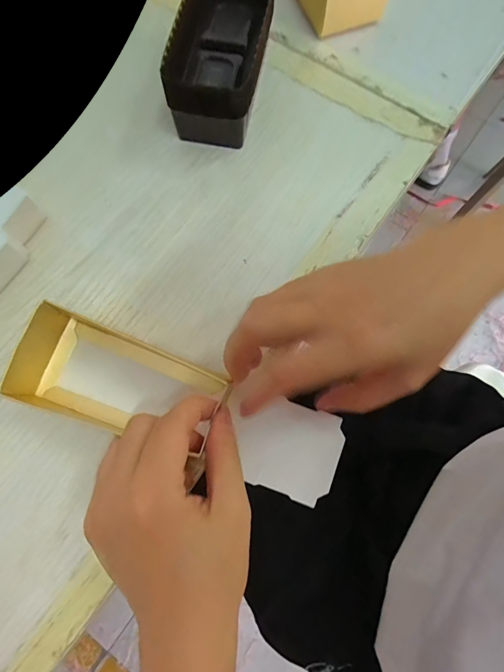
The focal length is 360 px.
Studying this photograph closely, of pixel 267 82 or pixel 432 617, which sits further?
pixel 267 82

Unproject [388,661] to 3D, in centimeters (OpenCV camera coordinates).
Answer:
(10.1, 24.2, 25.5)

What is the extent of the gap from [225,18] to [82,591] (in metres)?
0.376

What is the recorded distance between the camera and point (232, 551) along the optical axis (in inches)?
6.29

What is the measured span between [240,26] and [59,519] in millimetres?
342

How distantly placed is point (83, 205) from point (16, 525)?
209mm

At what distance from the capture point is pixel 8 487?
201 millimetres

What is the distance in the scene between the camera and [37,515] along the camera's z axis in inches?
7.75

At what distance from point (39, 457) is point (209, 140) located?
24.1 centimetres

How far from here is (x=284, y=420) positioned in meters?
0.216

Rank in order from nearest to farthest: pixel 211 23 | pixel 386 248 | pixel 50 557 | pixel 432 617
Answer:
pixel 50 557 → pixel 432 617 → pixel 211 23 → pixel 386 248

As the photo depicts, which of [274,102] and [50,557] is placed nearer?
[50,557]

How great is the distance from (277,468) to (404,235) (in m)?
1.079

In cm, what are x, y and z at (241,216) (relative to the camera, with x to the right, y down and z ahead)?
(-0.8, -8.1, 25.6)

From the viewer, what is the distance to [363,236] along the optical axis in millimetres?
253

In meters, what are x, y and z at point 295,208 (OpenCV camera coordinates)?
(0.030, -0.087, 0.258)

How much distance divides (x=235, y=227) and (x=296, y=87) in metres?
0.129

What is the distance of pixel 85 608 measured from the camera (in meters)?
0.180

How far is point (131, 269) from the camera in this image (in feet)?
0.802

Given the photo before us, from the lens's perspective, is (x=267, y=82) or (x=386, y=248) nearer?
(x=267, y=82)

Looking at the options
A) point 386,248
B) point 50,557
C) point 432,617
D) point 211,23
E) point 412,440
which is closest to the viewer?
point 50,557

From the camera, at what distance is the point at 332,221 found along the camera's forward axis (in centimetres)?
25.6

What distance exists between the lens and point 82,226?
254 millimetres
